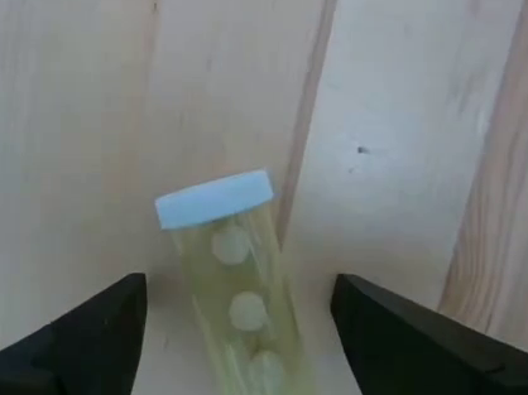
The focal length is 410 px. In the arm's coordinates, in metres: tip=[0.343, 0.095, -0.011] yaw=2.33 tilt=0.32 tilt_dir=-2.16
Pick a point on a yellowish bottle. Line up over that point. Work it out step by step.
Yellowish bottle: at (215, 213)
Where the gripper would land: (245, 289)
Gap right in the image ≈ -0.007 m
Gap up in the image ≈ 0.020 m
Image right, in the arm's axes = (cos(yaw), sin(yaw)) = (cos(2.33), sin(2.33)) = (-0.688, 0.725)
Image up, in the arm's axes = (-sin(yaw), cos(yaw)) = (-0.725, -0.688)
Move = gap right × image right + gap up × image up = -0.007 × (-0.688, 0.725) + 0.020 × (-0.725, -0.688) = (-0.010, -0.019) m
Target = tip + move = (0.343, 0.095) + (-0.010, -0.019) = (0.333, 0.076) m
Distance to move = √((-0.010)² + (-0.019)²) = 0.021 m
Lined up already (within 0.02 m)? 0.021 ≥ 0.02, so no
